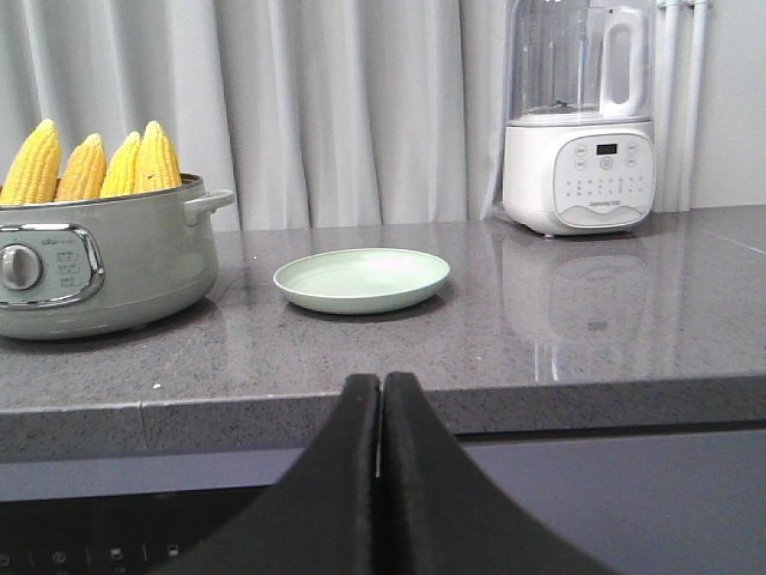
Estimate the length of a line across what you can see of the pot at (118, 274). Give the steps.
Actual span ≈ 11.9 cm
Endpoints: (105, 199), (127, 327)
Span in the image = √((127 − 105)² + (327 − 199)²) = 130 px
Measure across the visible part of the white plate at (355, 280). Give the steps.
Actual span ≈ 18.5 cm
Endpoints: (273, 280), (444, 280)
Span in the image = 444 − 273 = 171 px
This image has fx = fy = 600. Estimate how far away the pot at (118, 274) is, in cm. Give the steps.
Depth = focal length × actual span ÷ span in the image = 600 × 11.9 ÷ 130 = 54.9 cm
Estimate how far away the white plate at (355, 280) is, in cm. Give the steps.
Depth = focal length × actual span ÷ span in the image = 600 × 18.5 ÷ 171 = 64.9 cm
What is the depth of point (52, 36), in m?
0.954
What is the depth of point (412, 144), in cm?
103.3
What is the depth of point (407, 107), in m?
1.013
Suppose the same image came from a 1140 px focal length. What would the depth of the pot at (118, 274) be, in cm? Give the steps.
Depth = focal length × actual span ÷ span in the image = 1140 × 11.9 ÷ 130 = 104.4 cm
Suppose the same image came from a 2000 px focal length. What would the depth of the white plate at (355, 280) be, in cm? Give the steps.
Depth = focal length × actual span ÷ span in the image = 2000 × 18.5 ÷ 171 = 216.4 cm
